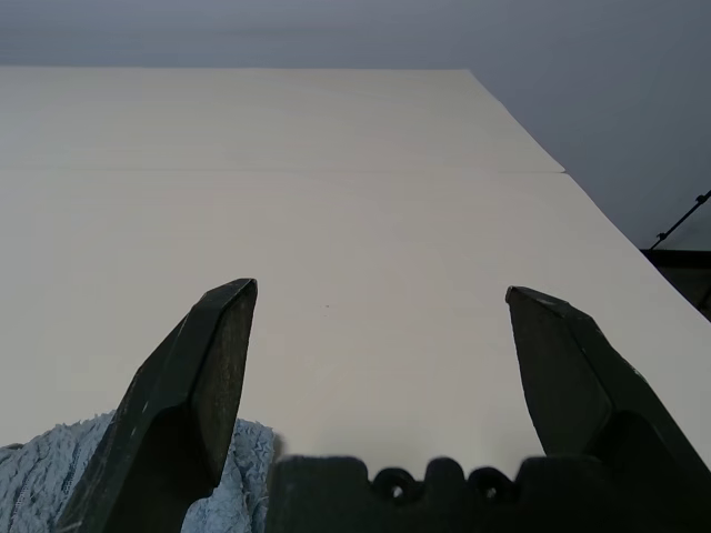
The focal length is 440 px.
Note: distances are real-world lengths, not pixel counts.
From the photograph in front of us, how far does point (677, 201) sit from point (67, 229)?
1.209 meters

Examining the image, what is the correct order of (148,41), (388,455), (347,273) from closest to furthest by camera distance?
(388,455) < (347,273) < (148,41)

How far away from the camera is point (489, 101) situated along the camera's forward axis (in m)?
0.596

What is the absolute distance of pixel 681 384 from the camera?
8.48 inches

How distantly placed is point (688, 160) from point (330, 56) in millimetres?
810

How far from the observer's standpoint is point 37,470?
5.95 inches

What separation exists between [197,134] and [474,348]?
1.306ft

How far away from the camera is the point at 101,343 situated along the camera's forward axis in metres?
0.253

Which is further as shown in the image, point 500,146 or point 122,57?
point 122,57

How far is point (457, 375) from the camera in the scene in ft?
0.738

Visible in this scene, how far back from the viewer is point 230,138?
1.588ft

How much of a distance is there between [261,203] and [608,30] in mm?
753

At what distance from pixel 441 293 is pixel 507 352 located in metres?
0.060

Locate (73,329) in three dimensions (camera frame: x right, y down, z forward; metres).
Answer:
(-0.166, 0.038, 0.261)

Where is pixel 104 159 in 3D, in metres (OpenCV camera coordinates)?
(-0.247, -0.108, 0.438)

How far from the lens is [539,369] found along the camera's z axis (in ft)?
0.341

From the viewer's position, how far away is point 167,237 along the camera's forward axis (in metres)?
0.334

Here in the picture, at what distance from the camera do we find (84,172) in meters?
0.415

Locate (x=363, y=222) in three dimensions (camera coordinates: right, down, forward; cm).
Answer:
(1.2, -3.6, 35.9)

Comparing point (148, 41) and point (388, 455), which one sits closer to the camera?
point (388, 455)

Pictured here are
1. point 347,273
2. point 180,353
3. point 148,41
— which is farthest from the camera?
point 148,41

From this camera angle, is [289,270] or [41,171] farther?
[41,171]

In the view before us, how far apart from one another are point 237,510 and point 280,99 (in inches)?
21.47
